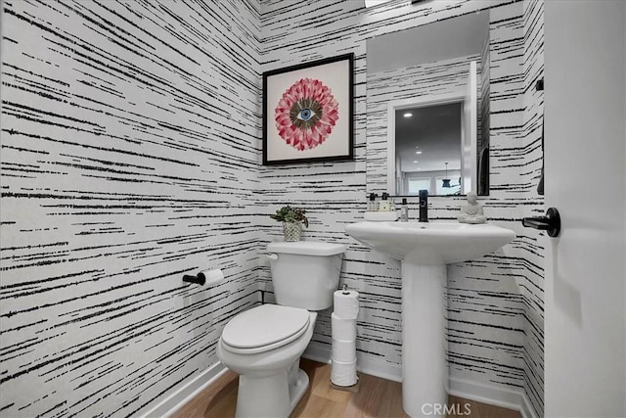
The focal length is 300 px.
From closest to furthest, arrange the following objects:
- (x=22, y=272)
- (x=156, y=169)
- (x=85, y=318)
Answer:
(x=22, y=272) → (x=85, y=318) → (x=156, y=169)

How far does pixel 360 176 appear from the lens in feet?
5.81

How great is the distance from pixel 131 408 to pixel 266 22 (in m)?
2.29

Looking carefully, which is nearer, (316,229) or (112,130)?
(112,130)

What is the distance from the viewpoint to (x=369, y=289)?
175cm

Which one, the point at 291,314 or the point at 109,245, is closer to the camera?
the point at 109,245

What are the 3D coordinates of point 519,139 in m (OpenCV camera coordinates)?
(1.01, -0.34, 1.45)

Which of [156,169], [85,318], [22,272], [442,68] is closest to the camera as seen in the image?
[22,272]

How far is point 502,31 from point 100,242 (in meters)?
2.03

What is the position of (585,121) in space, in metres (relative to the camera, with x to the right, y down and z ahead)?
(0.46, -0.15, 0.50)

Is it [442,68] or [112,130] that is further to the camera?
[442,68]

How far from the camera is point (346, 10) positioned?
1797 millimetres

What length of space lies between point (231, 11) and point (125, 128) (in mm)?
1068

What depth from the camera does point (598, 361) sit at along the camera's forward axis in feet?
1.50

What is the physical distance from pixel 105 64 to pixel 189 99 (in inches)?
16.0

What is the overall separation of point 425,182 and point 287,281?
0.95 metres

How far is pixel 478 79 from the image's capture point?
1.54 metres

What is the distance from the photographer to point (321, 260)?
1643 millimetres

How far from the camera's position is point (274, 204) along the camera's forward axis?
1.98m

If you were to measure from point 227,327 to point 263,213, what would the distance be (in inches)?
33.5

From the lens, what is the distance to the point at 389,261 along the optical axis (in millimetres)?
1697

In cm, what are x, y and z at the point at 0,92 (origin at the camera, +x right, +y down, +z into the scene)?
(-90, -34, 86)

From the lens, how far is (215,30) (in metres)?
1.67
